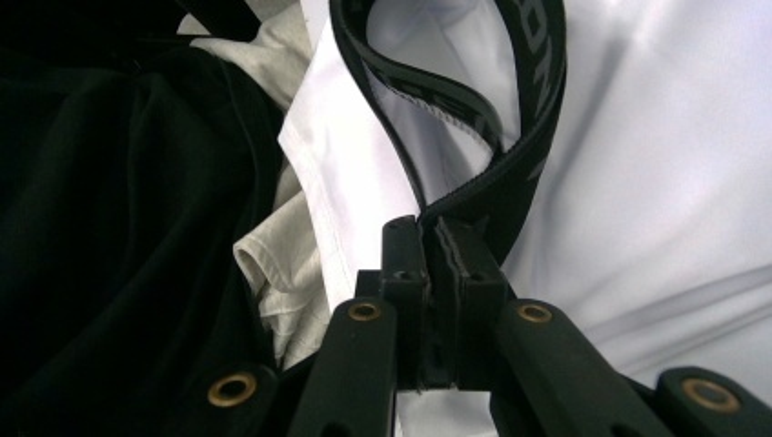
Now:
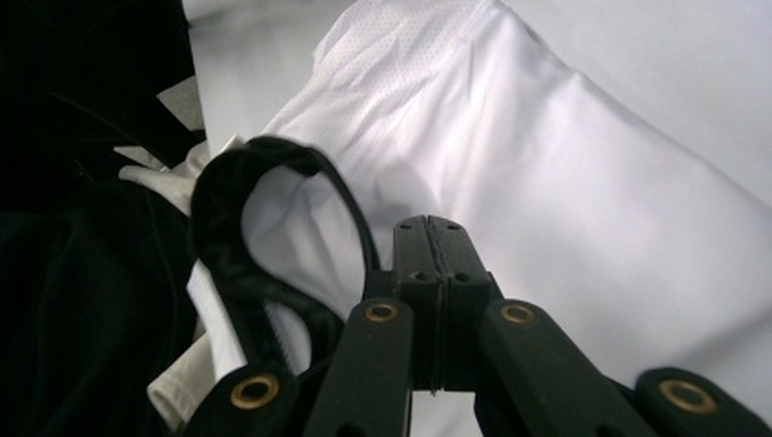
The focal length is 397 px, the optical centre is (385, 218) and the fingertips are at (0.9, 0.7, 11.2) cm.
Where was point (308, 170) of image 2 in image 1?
out of view
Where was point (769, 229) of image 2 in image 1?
out of view
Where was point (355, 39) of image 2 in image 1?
out of view
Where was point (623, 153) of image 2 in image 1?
out of view
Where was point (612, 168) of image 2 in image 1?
out of view
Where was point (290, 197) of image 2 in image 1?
[418, 13]
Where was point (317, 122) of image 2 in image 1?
out of view
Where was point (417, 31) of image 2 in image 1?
out of view
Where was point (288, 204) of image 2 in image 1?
[417, 22]
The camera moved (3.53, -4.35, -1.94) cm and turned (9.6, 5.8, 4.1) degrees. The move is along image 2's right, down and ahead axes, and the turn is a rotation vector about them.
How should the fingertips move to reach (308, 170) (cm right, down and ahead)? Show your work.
In image 1: out of view, so can't triangulate
Estimated depth ≈ 19.7 cm
Right of the camera = (x - centre x) × depth / focal length = (308 - 385) × 19.7 / 397 = -3.8 cm
Down from the camera = (y - centre y) × depth / focal length = (170 - 218) × 19.7 / 397 = -2.4 cm
Offset = (right, down, depth) - fingertips = (-3.8, -2.4, 19.7) - (0.9, 0.7, 11.2) = (-4.7, -3.1, 8.5) cm
Between the fingers? no
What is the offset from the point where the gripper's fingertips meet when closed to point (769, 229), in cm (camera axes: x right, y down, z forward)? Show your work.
In image 1: out of view, so can't triangulate
Estimated depth ≈ 11.9 cm
Right of the camera = (x - centre x) × depth / focal length = (769 - 385) × 11.9 / 397 = 11.5 cm
Down from the camera = (y - centre y) × depth / focal length = (229 - 218) × 11.9 / 397 = 0.3 cm
Offset = (right, down, depth) - fingertips = (11.5, 0.3, 11.9) - (0.9, 0.7, 11.2) = (10.6, -0.4, 0.7) cm
Between the fingers? no
